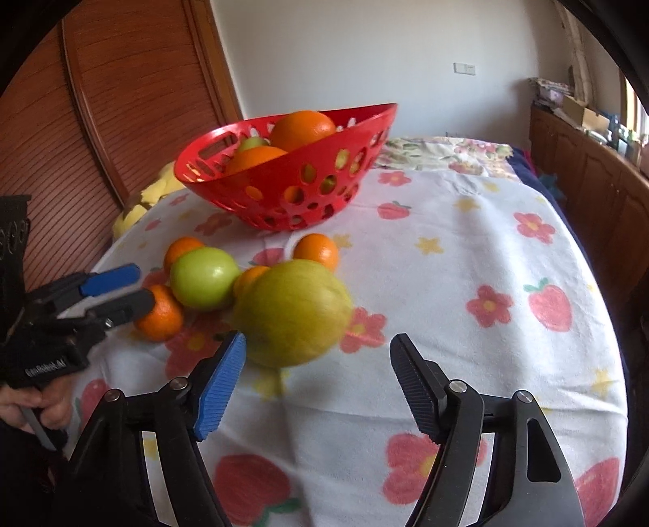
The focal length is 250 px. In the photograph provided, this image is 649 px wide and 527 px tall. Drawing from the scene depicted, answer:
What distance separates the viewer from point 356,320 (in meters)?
0.160

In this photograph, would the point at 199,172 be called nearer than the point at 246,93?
Yes

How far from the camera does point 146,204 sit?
57.6cm

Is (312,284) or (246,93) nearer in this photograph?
(312,284)

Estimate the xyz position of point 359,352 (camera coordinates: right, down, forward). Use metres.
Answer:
(0.025, 0.050, 0.143)

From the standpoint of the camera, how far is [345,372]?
13.5cm

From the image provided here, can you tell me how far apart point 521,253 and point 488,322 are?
8.6 centimetres

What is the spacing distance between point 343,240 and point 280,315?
12.6cm

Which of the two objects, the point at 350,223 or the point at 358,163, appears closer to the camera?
the point at 358,163

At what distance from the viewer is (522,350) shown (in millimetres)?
112

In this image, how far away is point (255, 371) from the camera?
145 mm

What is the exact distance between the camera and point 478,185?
25.1 centimetres

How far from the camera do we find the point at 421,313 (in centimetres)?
15.2

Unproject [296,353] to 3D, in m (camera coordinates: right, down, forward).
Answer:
(-0.011, 0.042, 0.118)

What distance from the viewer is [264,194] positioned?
0.569ft

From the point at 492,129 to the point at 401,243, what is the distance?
2062 mm

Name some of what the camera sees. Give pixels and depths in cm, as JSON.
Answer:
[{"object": "yellow-green pear", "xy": [293, 312], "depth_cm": 11.0}, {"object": "red basket", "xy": [284, 190], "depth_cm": 17.3}]

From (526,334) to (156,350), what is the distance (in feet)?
0.909
